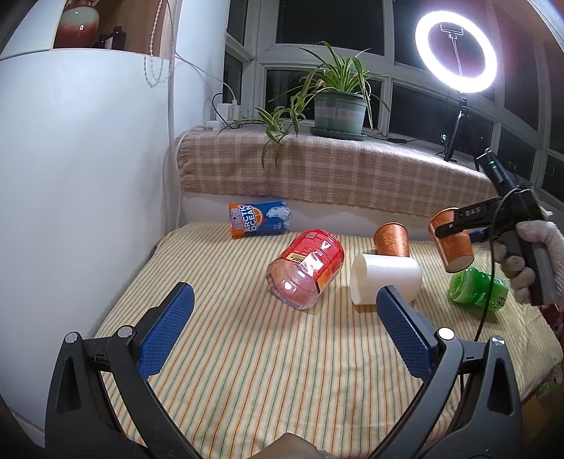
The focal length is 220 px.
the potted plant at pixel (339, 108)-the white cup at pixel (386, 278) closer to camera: The white cup
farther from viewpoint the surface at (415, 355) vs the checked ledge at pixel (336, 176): The checked ledge at pixel (336, 176)
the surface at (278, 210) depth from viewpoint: 17.2 inches
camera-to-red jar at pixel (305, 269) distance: 10.0 inches
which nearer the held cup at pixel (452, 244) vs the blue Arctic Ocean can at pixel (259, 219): The held cup
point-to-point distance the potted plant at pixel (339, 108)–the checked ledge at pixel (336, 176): 6.9 inches
